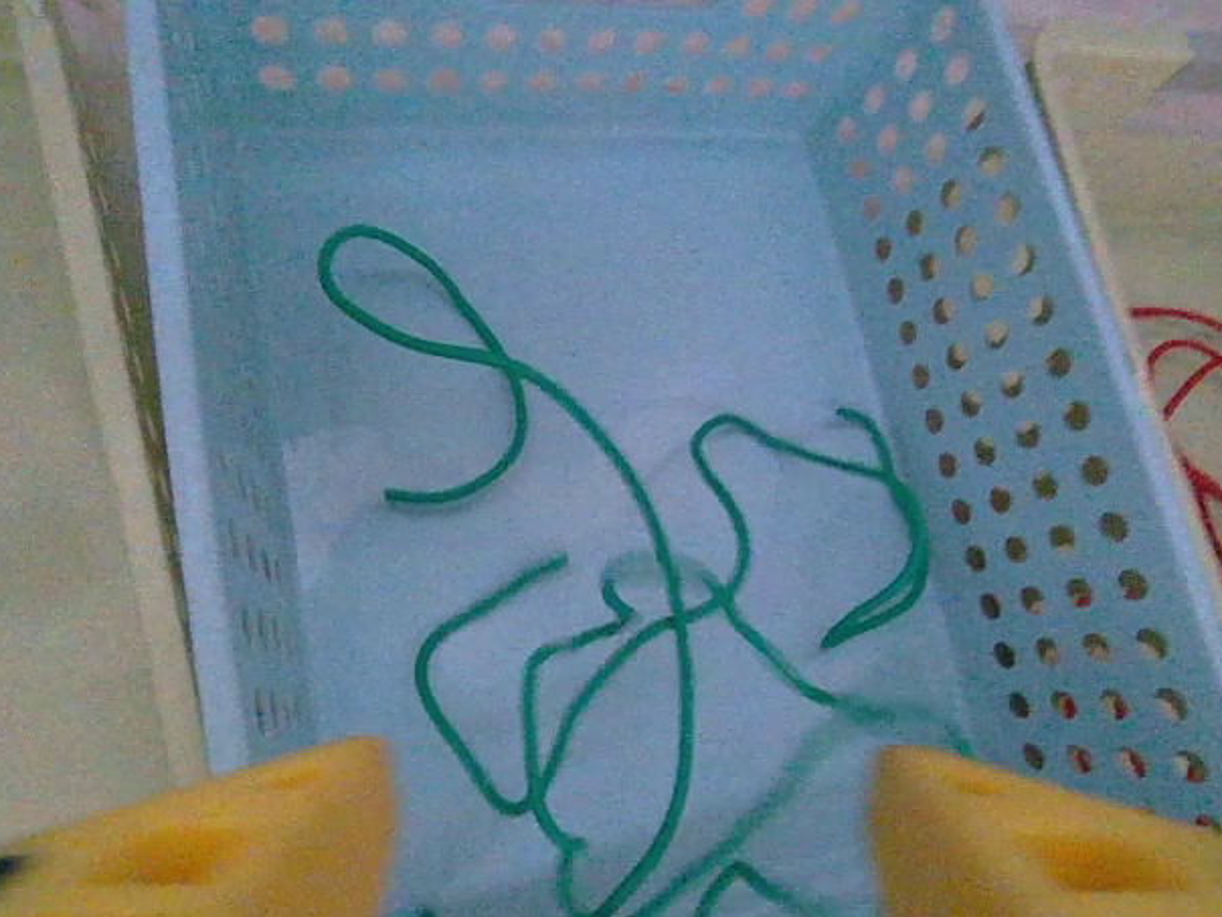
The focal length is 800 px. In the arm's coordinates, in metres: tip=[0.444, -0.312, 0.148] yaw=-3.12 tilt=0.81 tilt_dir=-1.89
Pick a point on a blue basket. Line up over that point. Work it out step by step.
Blue basket: pixel (773, 211)
Spot straight below the gripper: (469, 757)
Error right in the image ≈ 0.091 m
Error up in the image ≈ 0.179 m
Image right, in the arm's axes = (cos(yaw), sin(yaw)) = (cos(-3.12), sin(-3.12)) = (-1.000, -0.022)
Image up, in the arm's axes = (-sin(yaw), cos(yaw)) = (0.022, -1.000)
Move = error right × image right + error up × image up = 0.091 × (-1.000, -0.022) + 0.179 × (0.022, -1.000) = (-0.087, -0.181) m
Goal = tip + move = (0.444, -0.312) + (-0.087, -0.181) = (0.357, -0.493) m
Length of the move = √((-0.087)² + (-0.181)²) = 0.201 m
Lined up to begin with (within 0.02 m)? 0.201 ≥ 0.02, so no
